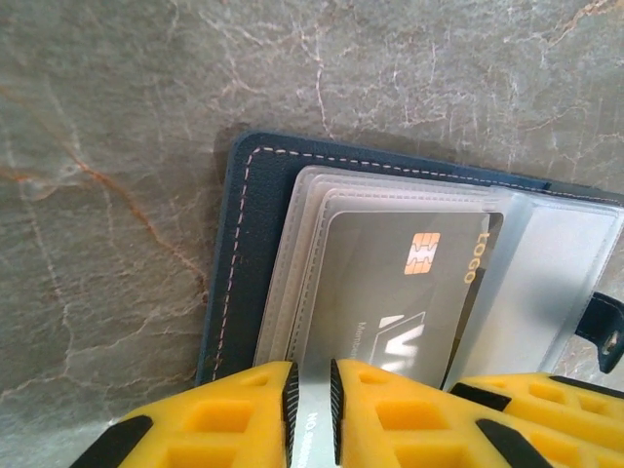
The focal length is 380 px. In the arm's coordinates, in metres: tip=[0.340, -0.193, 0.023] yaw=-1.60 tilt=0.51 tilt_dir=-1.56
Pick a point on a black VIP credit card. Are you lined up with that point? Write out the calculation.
Black VIP credit card: pixel (400, 272)
Where the gripper would land: (311, 375)
Gap right in the image ~ 0.024 m
Gap up in the image ~ 0.023 m
Image right, in the arm's axes = (cos(yaw), sin(yaw)) = (cos(-1.60), sin(-1.60)) = (-0.029, -1.000)
Image up, in the arm's axes = (-sin(yaw), cos(yaw)) = (1.000, -0.029)
Move = gap right * image right + gap up * image up = 0.024 * (-0.029, -1.000) + 0.023 * (1.000, -0.029) = (0.022, -0.025) m
New position = tip + move = (0.340, -0.193) + (0.022, -0.025) = (0.362, -0.218) m
Distance to move = sqrt(0.022**2 + (-0.025)**2) = 0.033 m
Lined up (within 0.02 m)? 0.033 >= 0.02, so no
